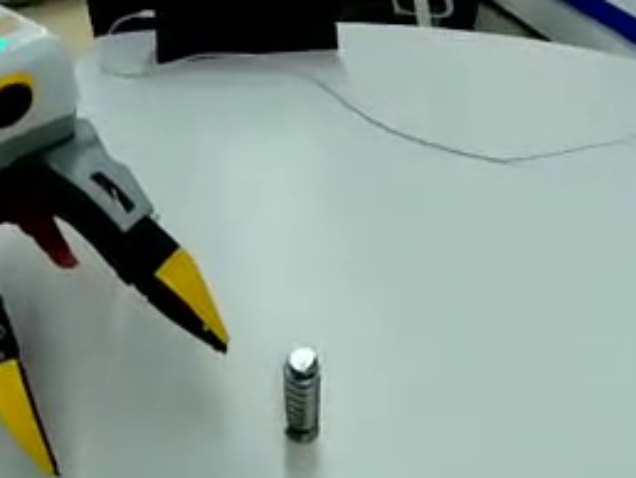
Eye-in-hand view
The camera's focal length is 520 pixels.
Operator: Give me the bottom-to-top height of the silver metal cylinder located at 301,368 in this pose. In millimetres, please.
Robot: 58 mm.
